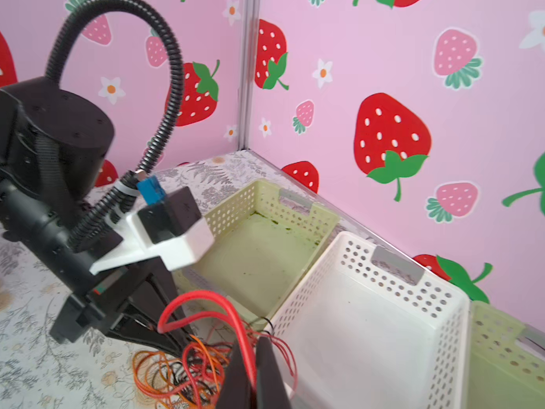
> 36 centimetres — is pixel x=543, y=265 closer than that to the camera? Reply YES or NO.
NO
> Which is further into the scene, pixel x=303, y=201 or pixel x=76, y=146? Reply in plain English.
It would be pixel x=303, y=201.
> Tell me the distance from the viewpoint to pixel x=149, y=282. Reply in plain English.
Approximately 22.1 centimetres.
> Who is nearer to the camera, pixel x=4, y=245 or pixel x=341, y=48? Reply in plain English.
Pixel x=4, y=245 is the nearer one.
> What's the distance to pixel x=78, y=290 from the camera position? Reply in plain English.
That's 17.7 centimetres.
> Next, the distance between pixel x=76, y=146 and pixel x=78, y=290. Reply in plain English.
They're about 9.4 centimetres apart.
